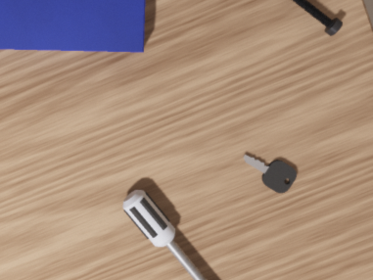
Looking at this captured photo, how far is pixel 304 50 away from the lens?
411 millimetres

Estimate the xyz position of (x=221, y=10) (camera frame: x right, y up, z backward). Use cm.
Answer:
(2.2, 8.4, -40.0)

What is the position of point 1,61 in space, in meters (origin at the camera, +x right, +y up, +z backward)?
(-0.122, 0.052, -0.389)

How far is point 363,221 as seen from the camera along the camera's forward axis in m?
0.438

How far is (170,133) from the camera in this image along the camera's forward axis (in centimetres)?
41.1

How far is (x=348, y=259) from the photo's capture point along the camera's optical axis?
0.441m

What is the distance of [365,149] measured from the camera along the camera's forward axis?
428mm

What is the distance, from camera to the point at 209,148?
0.416m

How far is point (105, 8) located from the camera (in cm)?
36.9

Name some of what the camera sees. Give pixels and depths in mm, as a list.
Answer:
- bolt (314, 12): 399 mm
- key (274, 173): 420 mm
- screwdriver (164, 236): 404 mm

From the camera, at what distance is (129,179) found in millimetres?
413
